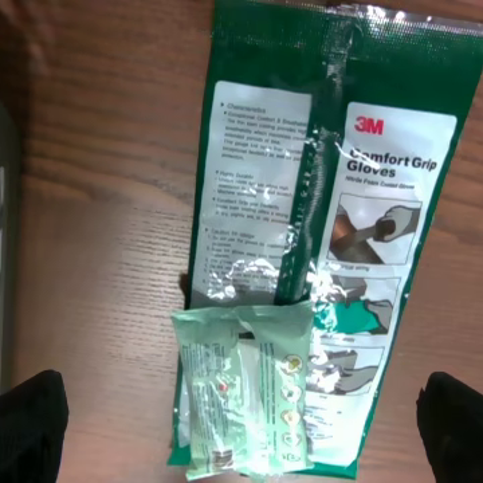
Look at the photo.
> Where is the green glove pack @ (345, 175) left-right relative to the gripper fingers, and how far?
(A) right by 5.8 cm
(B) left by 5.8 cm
A
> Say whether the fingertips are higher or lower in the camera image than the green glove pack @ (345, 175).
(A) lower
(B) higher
A
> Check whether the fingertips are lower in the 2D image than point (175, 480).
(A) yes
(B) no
B
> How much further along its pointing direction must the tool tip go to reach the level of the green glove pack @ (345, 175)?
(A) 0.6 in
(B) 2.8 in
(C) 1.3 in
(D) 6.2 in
D
